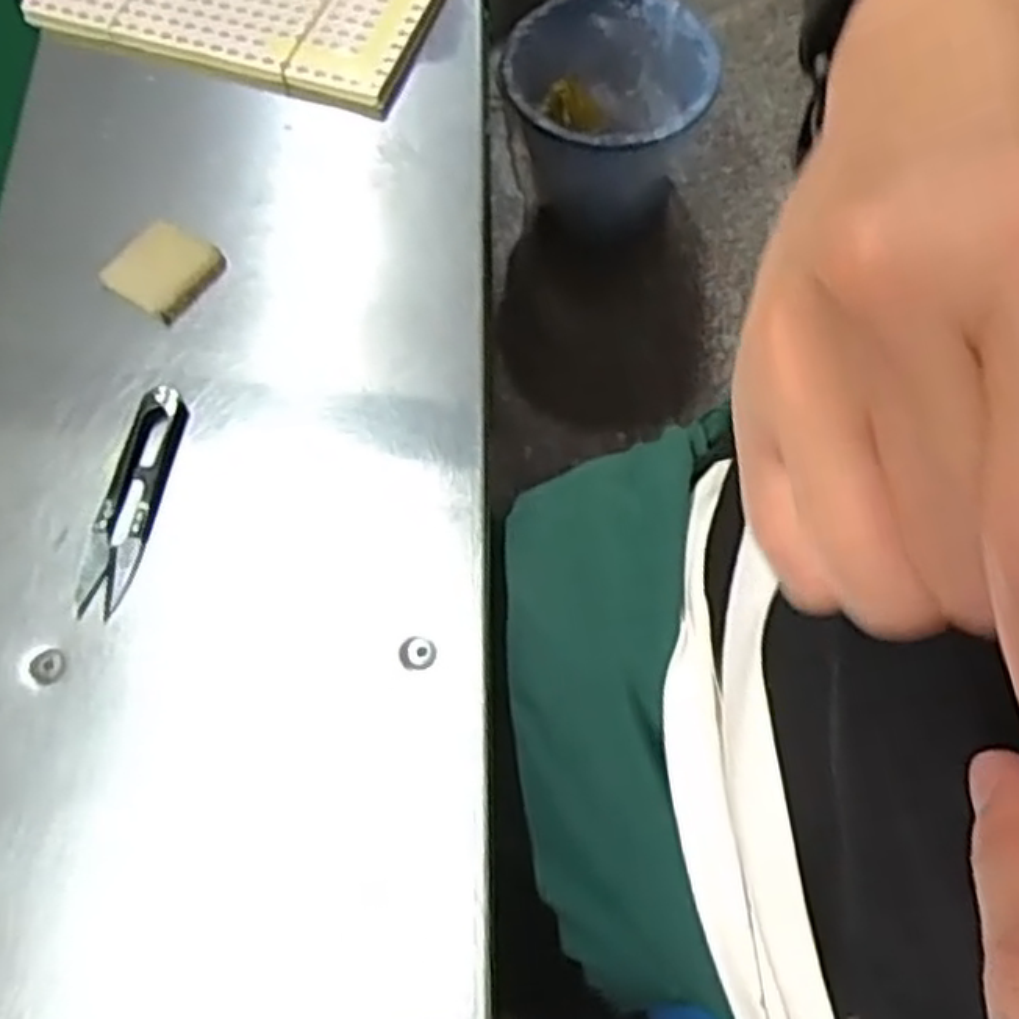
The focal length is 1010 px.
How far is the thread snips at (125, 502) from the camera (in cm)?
43.0
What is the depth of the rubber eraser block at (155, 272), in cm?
47.4
